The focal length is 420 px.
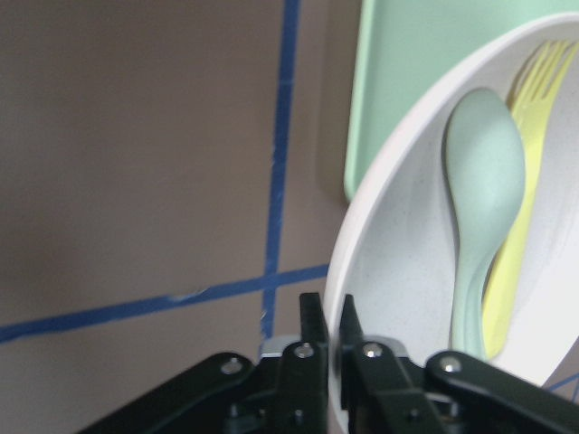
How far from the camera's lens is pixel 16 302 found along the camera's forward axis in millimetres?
207

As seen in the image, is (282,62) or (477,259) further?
(282,62)

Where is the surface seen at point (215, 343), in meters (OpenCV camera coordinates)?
(-0.052, 0.082, 0.271)

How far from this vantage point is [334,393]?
0.418 feet

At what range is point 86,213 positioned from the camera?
0.21 meters

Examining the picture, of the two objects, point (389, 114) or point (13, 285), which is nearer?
point (13, 285)

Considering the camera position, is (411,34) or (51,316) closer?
(51,316)

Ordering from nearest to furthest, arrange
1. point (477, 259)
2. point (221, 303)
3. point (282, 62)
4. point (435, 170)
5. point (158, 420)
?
point (158, 420)
point (435, 170)
point (477, 259)
point (282, 62)
point (221, 303)

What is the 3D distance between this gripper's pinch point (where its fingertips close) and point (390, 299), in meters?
0.04

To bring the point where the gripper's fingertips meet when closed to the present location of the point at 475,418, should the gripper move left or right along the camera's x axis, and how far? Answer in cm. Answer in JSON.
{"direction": "right", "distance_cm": 3.0}

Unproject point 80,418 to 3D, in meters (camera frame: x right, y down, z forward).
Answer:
(-0.125, 0.117, 0.243)

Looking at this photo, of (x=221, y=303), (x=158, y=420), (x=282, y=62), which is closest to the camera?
(x=158, y=420)

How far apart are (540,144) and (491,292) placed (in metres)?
0.08

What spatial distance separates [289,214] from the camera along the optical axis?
0.27 meters

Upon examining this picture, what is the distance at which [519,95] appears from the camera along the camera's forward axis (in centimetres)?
18.3

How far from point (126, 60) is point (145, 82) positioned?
0.041 ft

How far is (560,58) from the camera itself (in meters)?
0.18

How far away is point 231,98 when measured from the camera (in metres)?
0.22

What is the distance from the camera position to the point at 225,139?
9.06 inches

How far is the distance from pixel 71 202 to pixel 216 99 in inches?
3.45

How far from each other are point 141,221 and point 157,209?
0.034 feet

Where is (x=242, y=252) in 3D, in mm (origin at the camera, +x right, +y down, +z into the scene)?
(-33, 23, 258)

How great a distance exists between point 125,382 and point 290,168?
161 millimetres

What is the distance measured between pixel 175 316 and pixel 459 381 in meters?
0.19

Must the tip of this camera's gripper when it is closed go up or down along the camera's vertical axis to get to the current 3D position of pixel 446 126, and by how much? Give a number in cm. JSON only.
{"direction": "up", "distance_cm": 7.4}

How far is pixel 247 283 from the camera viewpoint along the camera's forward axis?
0.877 ft

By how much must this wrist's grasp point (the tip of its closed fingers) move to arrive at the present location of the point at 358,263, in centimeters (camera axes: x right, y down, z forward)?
(1.3, -1.9, 1.0)
